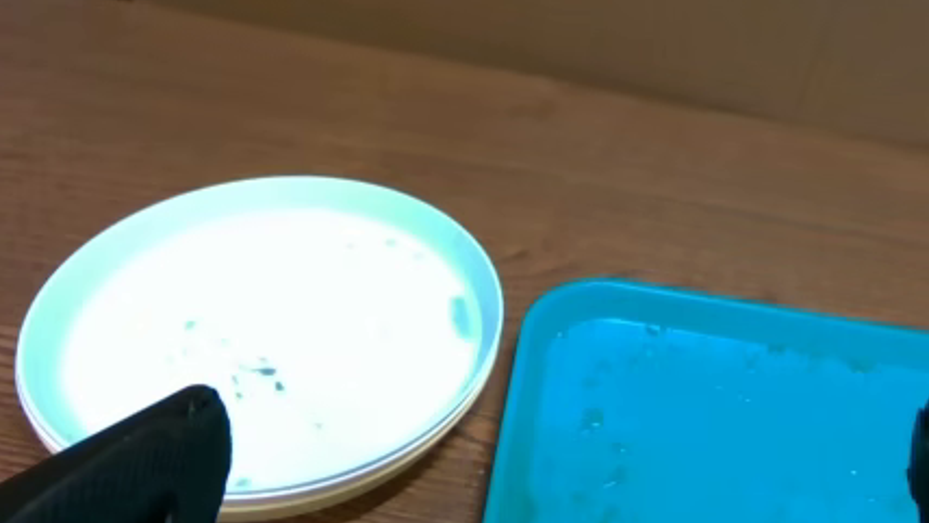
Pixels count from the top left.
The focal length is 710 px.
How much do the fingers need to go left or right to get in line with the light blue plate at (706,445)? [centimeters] right by 5.7 cm
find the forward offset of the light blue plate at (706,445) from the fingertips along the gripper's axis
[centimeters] 14.5 cm
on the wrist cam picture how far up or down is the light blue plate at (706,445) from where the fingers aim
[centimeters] down by 16.0 cm
